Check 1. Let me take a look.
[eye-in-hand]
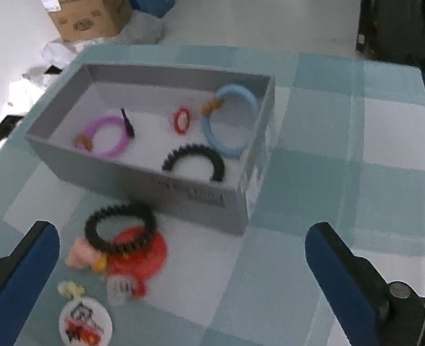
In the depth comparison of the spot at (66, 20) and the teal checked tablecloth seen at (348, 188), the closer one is the teal checked tablecloth seen at (348, 188).
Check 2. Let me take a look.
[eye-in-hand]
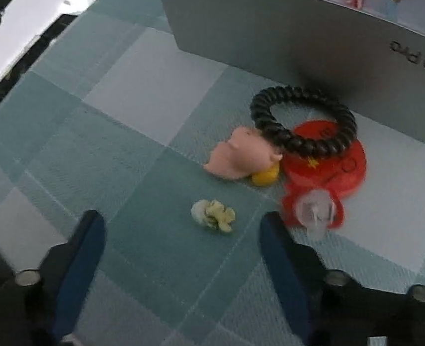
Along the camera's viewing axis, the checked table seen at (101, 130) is 7 inches out.
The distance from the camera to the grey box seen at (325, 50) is 5 inches.
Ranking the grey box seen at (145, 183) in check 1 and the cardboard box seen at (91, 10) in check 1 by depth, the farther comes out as the cardboard box.
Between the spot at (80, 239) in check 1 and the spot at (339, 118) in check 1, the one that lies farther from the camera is the spot at (339, 118) in check 1.
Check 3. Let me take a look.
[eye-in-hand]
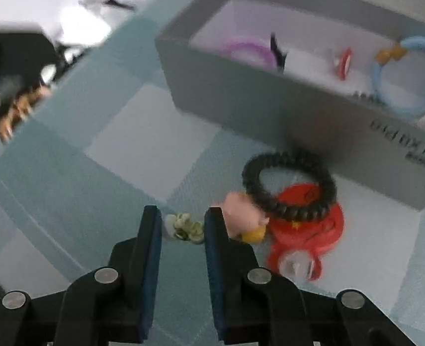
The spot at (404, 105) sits 7 inches from the camera.
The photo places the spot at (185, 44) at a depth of 6 inches.
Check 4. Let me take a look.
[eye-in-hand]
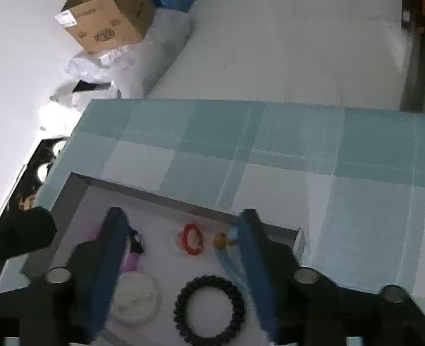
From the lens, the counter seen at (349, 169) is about 8 inches away.
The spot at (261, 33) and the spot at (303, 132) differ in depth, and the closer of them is the spot at (303, 132).
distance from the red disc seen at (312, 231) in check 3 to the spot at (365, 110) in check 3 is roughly 3 inches
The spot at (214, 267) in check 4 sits 8 inches from the camera.
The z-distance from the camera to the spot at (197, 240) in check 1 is 8 inches.
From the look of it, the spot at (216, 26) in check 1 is 44 inches from the camera.
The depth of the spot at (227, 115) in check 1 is 10 inches.
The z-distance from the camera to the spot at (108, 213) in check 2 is 6 inches.
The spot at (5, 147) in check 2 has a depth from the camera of 7 inches.
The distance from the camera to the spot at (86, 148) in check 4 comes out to 13 inches.
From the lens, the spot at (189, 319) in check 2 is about 5 inches away.
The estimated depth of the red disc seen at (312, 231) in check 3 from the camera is 6 inches.
